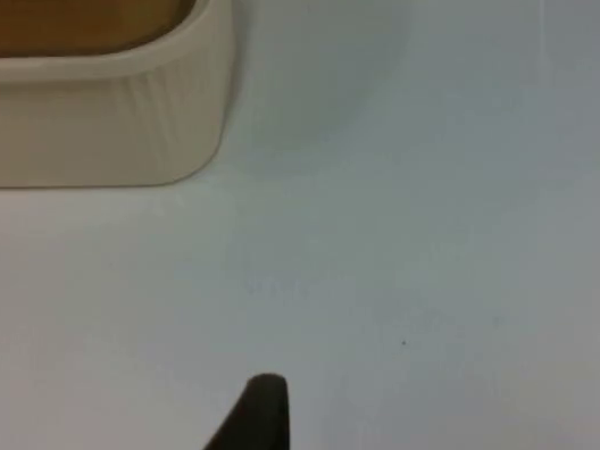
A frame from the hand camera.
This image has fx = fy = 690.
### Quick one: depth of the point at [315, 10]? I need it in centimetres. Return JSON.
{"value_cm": 71.3}

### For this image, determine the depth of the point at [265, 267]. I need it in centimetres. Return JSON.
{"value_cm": 49.3}

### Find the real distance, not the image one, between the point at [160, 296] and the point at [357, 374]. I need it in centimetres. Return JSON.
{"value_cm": 14.9}

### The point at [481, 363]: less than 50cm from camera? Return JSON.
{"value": true}

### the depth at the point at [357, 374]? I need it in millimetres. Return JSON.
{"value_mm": 429}

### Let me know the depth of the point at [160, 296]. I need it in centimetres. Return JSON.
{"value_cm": 48.3}

